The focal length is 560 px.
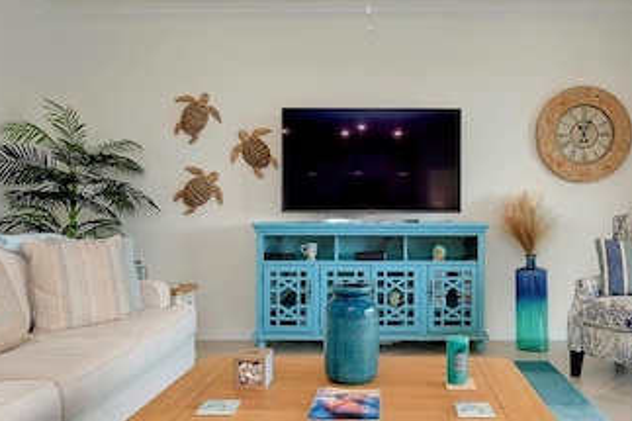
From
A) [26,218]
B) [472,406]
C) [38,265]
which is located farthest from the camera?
[26,218]

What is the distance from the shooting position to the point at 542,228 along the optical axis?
401cm

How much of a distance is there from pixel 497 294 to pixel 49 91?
12.3ft

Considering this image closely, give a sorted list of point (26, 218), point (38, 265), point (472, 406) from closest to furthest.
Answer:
point (472, 406), point (38, 265), point (26, 218)

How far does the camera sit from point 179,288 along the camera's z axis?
3686 millimetres

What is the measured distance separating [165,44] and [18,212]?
5.23 feet

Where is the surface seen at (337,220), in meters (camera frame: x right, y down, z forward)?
(0.18, 0.07, 4.10)

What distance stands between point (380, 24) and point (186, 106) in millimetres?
1614

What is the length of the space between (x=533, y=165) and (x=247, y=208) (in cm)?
222

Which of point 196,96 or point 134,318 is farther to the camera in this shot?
point 196,96

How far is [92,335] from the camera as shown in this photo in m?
2.61

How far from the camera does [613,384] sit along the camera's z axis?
3.01 meters

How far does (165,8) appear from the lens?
4.37 metres

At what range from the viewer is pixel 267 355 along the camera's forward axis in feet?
6.26

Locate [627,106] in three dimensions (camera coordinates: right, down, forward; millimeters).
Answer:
(2386, -794, 3992)

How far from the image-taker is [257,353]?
1903 mm

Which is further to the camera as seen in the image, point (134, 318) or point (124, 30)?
point (124, 30)

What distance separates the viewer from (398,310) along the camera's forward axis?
3.86m

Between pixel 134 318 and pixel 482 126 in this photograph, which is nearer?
pixel 134 318

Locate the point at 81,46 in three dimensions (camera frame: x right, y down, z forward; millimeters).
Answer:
(-1774, -1270, 4490)

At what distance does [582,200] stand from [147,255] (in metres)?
3.36

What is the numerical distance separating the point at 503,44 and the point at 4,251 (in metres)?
3.49

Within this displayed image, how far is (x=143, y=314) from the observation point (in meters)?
3.07
